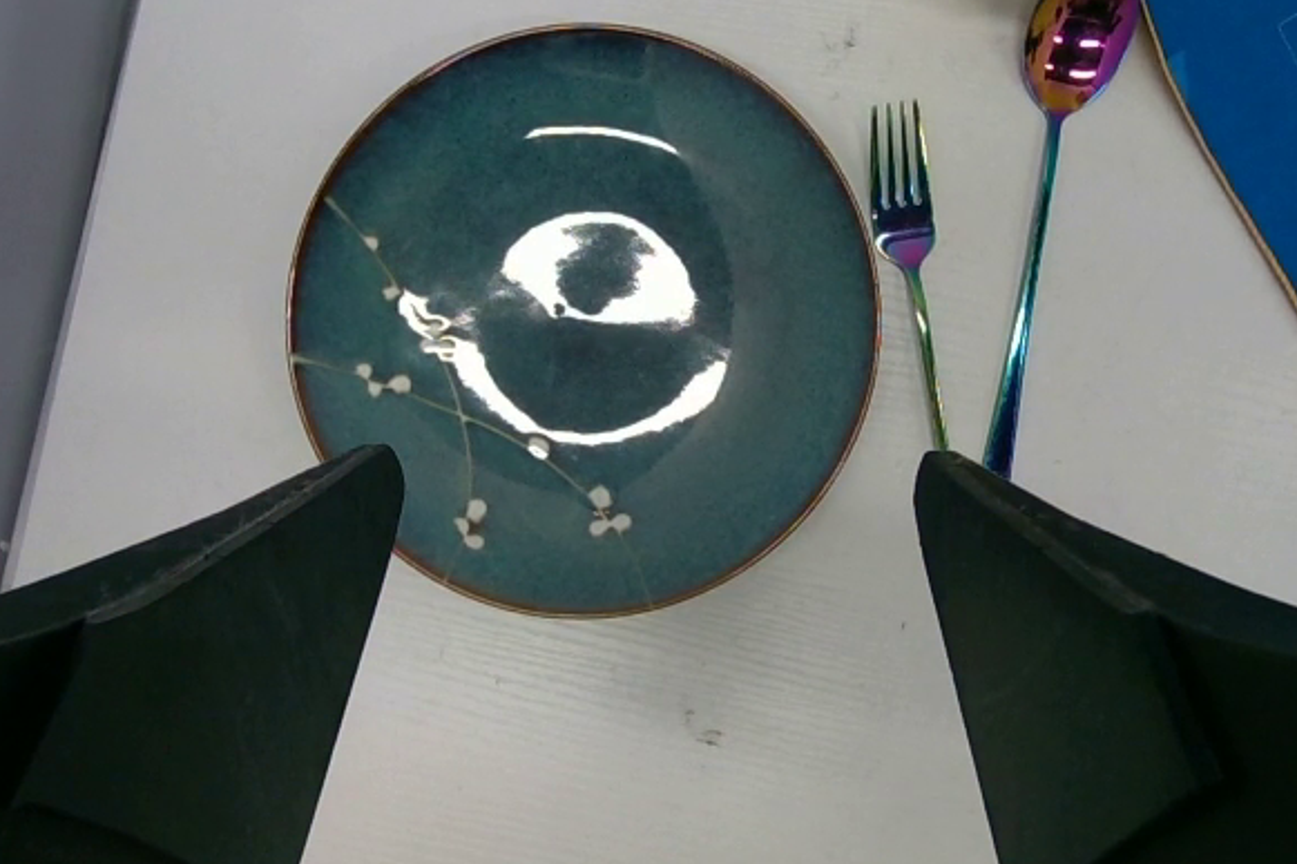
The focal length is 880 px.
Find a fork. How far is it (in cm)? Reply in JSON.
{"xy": [905, 228], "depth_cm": 33.4}
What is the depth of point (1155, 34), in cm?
33.1
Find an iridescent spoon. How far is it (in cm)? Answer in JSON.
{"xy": [1088, 7], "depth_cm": 31.4}
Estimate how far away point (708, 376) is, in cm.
33.0
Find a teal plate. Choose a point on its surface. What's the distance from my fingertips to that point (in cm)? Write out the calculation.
Where the fingertips would meet: at (657, 466), depth ≈ 14.9 cm
Teal plate: at (581, 269), depth ≈ 33.5 cm
Forward = object depth - fingertip depth = 33.5 - 14.9 = 18.6 cm
Right of the fingertips ≈ -3.6 cm
Down from the fingertips ≈ -5.4 cm
Distance = sqrt(forward^2 + right^2 + down^2) = sqrt(18.6^2 + (-3.6)^2 + (-5.4)^2) = 19.7 cm
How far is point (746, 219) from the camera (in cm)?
32.5
